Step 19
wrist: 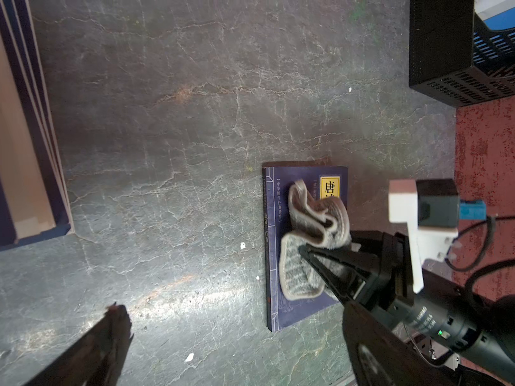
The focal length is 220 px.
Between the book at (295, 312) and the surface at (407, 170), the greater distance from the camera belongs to the surface at (407, 170).
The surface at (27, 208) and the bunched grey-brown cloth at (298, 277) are 0.263 m apart.
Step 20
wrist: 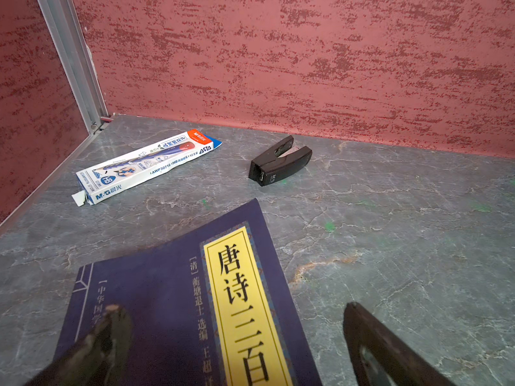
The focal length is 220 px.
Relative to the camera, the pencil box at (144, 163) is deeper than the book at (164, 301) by 0.157 m.
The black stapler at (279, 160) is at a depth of 0.313 m.
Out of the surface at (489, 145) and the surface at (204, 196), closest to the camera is the surface at (204, 196).
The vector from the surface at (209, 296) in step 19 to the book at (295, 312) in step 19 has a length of 0.121 m.
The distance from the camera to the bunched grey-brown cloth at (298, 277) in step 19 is 0.280 m.
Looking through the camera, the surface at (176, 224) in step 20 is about 0.241 m away.
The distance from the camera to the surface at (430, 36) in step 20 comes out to 0.365 m.
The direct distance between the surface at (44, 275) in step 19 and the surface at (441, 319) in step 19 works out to 0.336 m.
